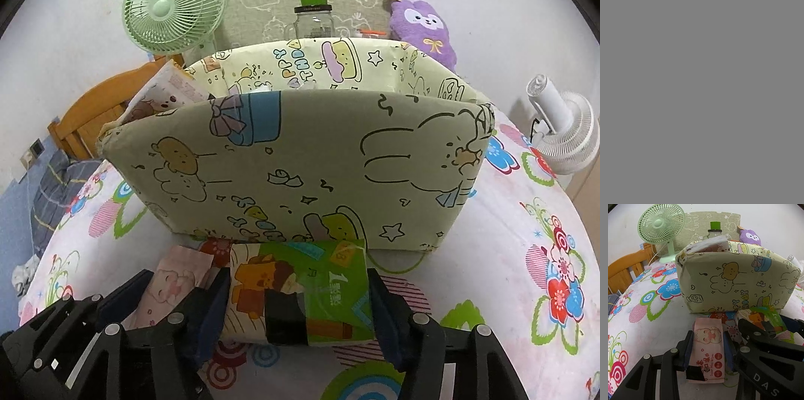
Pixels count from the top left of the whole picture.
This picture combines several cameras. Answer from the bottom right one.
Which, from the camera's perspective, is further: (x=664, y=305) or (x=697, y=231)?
(x=697, y=231)

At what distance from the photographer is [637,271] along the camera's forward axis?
1.778 feet

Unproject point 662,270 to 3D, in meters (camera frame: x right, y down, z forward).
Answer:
(-0.169, -0.125, 0.324)

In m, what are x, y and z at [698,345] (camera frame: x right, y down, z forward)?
(-0.009, 0.052, 0.102)

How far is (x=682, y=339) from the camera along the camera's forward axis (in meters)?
0.123

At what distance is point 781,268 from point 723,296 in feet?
0.306

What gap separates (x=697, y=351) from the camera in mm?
98

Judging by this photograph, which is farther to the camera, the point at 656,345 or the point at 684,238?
the point at 684,238

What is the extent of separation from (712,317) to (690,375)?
96 mm

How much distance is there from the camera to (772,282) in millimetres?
106

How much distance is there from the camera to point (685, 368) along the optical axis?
0.060 meters

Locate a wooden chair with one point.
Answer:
(620, 270)

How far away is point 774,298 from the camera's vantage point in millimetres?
129

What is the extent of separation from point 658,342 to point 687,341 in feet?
0.209

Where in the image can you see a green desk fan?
(661, 226)

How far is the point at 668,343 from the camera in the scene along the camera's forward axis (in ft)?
0.391

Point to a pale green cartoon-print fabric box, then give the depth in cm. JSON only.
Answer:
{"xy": [736, 282], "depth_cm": 11.0}

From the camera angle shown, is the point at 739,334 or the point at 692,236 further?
the point at 692,236

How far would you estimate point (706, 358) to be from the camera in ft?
0.301

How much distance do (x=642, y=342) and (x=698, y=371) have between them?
0.106m
